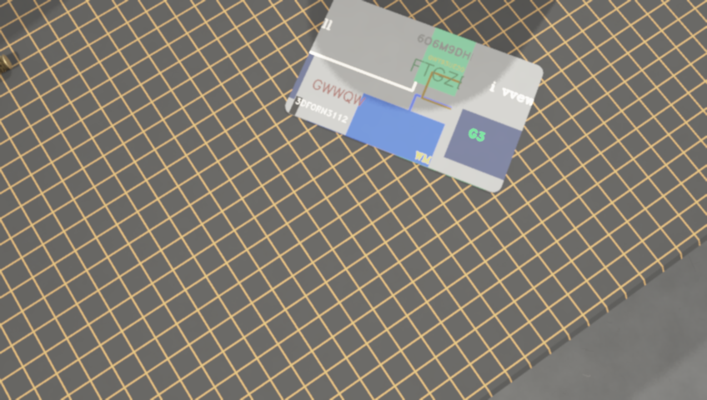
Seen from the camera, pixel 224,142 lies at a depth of 243 mm.
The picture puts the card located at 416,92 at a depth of 247 mm.
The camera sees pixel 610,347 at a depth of 838 mm.
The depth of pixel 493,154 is 241 mm.
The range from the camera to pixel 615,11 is 256 mm.
